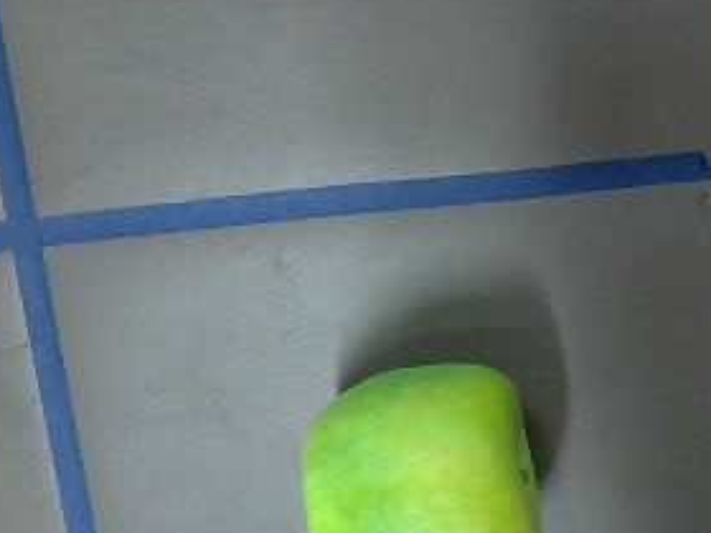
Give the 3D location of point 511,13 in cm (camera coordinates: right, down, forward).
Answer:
(4.9, -8.1, 37.1)

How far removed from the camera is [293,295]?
402 mm

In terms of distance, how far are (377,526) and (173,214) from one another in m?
0.13

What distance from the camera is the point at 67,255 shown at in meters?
0.41

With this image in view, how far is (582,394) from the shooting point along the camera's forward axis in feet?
1.30

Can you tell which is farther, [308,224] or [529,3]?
[308,224]

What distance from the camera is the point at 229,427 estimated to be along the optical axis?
16.38 inches

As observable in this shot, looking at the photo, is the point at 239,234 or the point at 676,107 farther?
the point at 239,234

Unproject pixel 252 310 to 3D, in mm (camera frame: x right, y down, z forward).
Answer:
(-34, 15, 405)

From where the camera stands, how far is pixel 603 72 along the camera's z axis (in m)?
0.37

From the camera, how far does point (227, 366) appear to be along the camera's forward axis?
41.1cm

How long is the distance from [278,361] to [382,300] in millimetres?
42

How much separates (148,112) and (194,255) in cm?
4.9

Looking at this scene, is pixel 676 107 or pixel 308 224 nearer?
pixel 676 107

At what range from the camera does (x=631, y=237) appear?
381 mm

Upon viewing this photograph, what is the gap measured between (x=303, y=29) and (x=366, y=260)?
0.08 meters

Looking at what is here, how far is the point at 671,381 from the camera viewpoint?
0.39 metres

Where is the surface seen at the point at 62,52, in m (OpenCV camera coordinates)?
(-0.092, -0.069, 0.393)

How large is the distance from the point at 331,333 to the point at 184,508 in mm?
83

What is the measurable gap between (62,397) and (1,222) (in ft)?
0.20

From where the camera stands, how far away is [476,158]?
383mm
